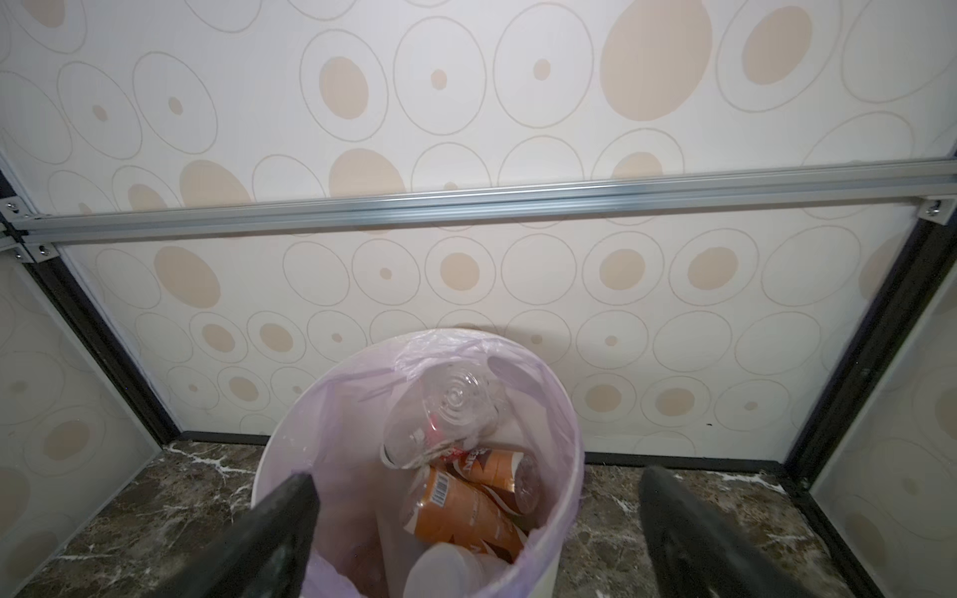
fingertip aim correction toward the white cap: left 18 millimeters, down 184 millimeters
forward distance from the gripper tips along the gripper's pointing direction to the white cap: 69 millimeters
